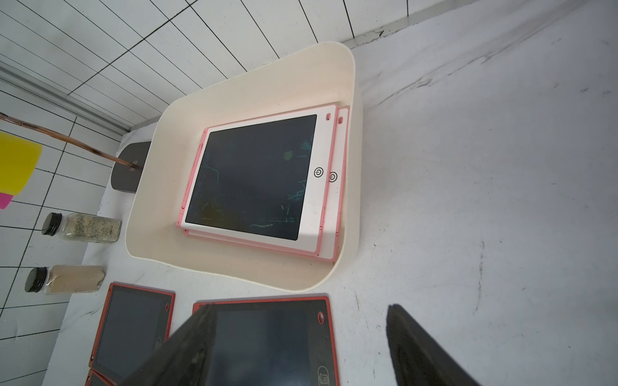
**Test item: indicate whether the top pink-framed writing tablet at column 256, row 192 is located left or right of the gripper. Format: JSON**
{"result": "left"}

**How much distance separates the camera from the top pink-framed writing tablet at column 256, row 192? (in centimetres) Format: JSON**
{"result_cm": 31.8}

